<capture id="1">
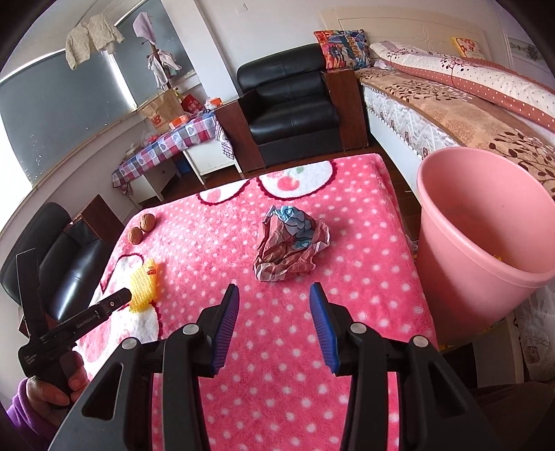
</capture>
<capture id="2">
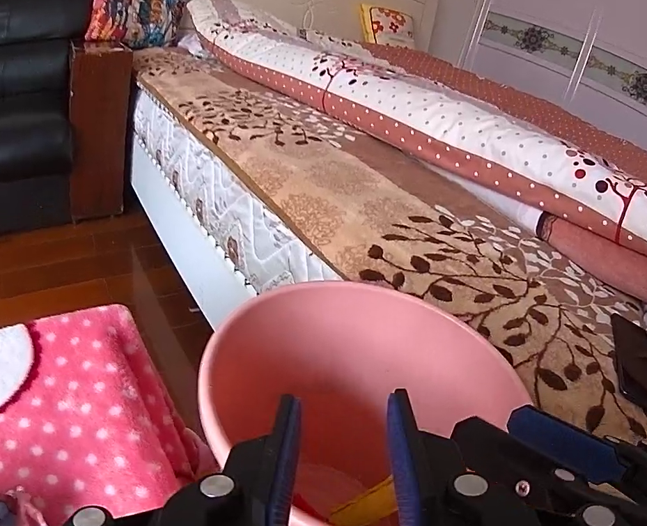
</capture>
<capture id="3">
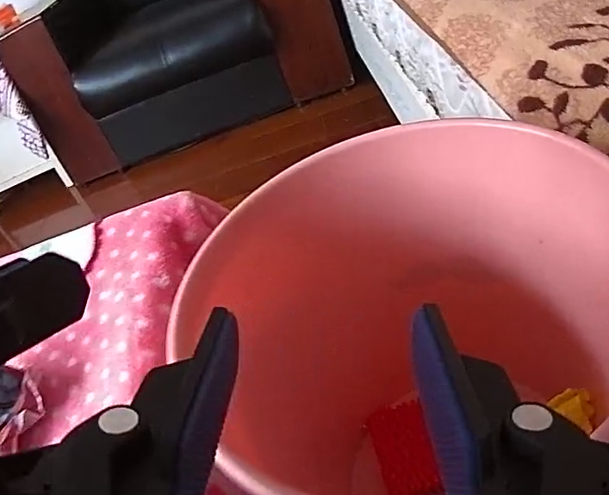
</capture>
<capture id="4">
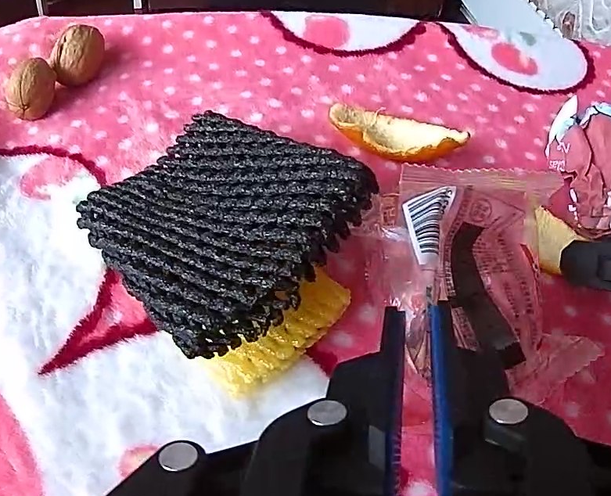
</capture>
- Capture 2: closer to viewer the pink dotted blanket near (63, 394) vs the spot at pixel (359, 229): the pink dotted blanket near (63, 394)
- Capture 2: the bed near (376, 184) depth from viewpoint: 23.2 inches
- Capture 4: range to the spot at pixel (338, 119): 9.4 inches
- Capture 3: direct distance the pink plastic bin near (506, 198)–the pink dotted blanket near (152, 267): 8.5 inches
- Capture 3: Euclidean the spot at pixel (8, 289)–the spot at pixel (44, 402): 8.0 inches
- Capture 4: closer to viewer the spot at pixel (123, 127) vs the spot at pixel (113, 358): the spot at pixel (113, 358)
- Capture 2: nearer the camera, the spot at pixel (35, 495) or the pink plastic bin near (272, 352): the spot at pixel (35, 495)
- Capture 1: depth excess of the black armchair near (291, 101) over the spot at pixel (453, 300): 46.8 inches
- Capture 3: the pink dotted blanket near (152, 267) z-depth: 12.6 inches
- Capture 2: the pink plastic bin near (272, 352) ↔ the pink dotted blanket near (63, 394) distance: 6.3 inches
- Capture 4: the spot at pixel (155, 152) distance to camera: 9.0 inches
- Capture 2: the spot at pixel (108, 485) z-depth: 7.3 inches
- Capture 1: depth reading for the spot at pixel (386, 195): 9.0 inches
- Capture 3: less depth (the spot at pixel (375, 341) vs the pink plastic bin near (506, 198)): the pink plastic bin near (506, 198)
